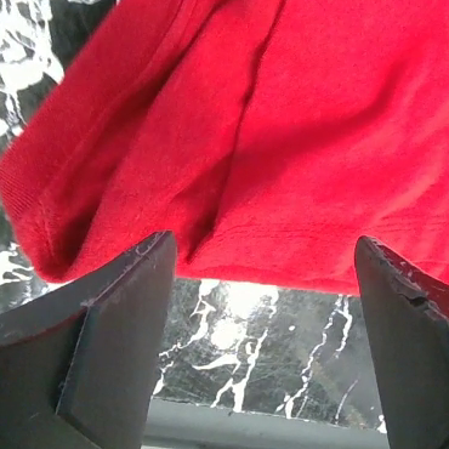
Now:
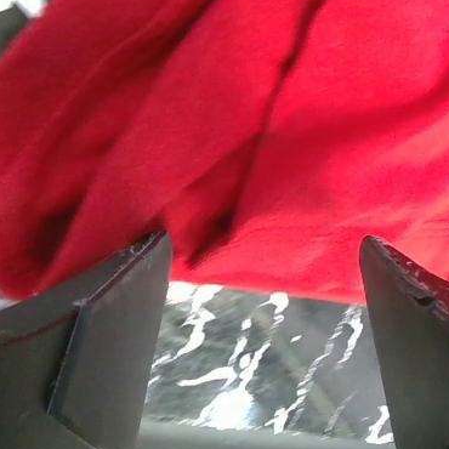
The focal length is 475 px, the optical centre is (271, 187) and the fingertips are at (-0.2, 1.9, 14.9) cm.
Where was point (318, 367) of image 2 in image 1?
[317, 355]
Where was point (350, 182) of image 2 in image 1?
[310, 184]
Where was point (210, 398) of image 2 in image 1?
[222, 382]
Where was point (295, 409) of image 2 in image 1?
[300, 396]
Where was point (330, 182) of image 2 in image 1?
[292, 185]
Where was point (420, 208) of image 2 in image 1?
[380, 204]
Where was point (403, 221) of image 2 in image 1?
[364, 216]
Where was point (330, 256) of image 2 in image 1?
[306, 249]
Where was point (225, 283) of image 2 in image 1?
[222, 277]
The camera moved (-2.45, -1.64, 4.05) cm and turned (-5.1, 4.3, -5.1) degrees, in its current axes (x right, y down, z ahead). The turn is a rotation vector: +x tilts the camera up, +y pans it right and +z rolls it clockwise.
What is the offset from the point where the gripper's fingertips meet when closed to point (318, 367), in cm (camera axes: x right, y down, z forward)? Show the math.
Same point in image 1: (317, 355)
Lens distortion: small
Corrected for the turn = (317, 355) rotated by (5.1, -4.3, 5.1) degrees = (268, 310)
Parallax in y = 310 - 367 = -57 px
Pixels from centre = 310 - 187 = 123 px
Depth = (focal length * move down - pixels from centre * move ahead) / parallax = (475 * (-1.64) - 123 * 4.05) / (-57) = (-779 - 498.15) / (-57) = -1277.15 / (-57) = 22.4 cm
Right of the camera = (x - centre x) * depth / focal length = (318 - 271) * 22.4 / 475 = 2.2 cm
Down from the camera = (y - centre y) * depth / focal length = (367 - 187) * 22.4 / 475 = 8.5 cm
From the fingertips = (right, down, depth) - fingertips = (2.2, 8.5, 22.4) - (-0.2, 1.9, 14.9) = (2.4, 6.6, 7.5) cm
Would closing now pinch that exact spot? no
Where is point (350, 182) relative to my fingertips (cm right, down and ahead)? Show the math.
Same point in image 1: (310, 184)
Lens distortion: small
Corrected for the turn = (310, 184) rotated by (5.1, -4.3, 5.1) degrees = (276, 144)
Parallax in x = 276 - 350 = -74 px
Pixels from centre = 276 - 271 = 5 px
Depth = (focal length * move right - pixels from centre * move ahead) / parallax = (475 * (-2.45) - 5 * 4.05) / (-74) = (-1163.75 - 20.25) / (-74) = -1184 / (-74) = 16.0 cm
Right of the camera = (x - centre x) * depth / focal length = (350 - 271) * 16.0 / 475 = 2.7 cm
Down from the camera = (y - centre y) * depth / focal length = (182 - 187) * 16.0 / 475 = -0.2 cm
From the fingertips = (right, down, depth) - fingertips = (2.7, -0.2, 16.0) - (-0.2, 1.9, 14.9) = (2.9, -2.1, 1.1) cm
Would closing now pinch that exact spot? no
